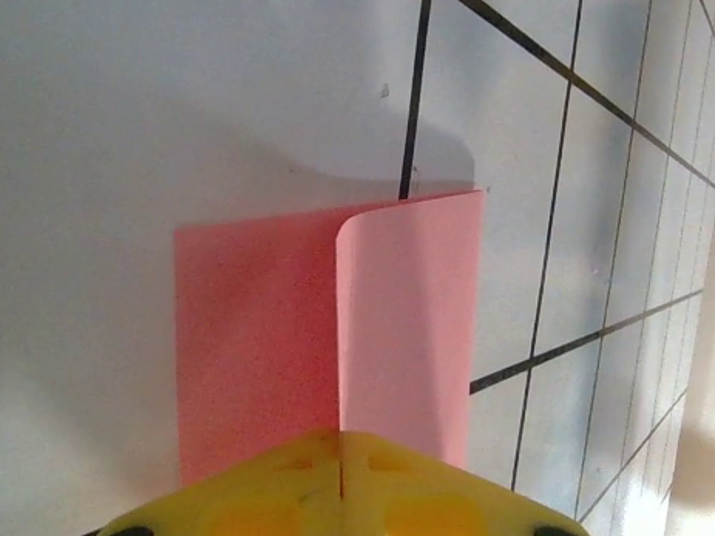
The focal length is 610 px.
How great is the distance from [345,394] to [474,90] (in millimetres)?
82

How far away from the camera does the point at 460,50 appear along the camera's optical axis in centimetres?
14.3

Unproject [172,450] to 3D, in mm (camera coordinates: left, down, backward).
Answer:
(28, 27, -90)

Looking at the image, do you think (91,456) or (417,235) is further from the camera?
(417,235)

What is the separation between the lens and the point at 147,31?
0.247 feet

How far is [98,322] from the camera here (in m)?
0.08

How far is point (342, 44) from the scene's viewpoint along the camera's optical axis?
107 millimetres

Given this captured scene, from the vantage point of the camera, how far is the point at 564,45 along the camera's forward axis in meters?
0.20

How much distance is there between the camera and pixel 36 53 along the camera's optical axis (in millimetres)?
64

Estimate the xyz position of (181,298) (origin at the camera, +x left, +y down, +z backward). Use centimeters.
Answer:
(2.5, 0.4, -8.7)

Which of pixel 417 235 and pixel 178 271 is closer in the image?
pixel 178 271

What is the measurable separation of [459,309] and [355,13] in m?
0.08

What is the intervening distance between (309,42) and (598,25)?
166 millimetres

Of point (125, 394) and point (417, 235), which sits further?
point (417, 235)

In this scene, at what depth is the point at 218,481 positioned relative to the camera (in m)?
0.07

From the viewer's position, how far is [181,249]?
0.09 m

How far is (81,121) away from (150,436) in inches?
1.76

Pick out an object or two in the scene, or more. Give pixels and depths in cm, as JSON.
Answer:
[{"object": "paper", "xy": [258, 331], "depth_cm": 10.2}]
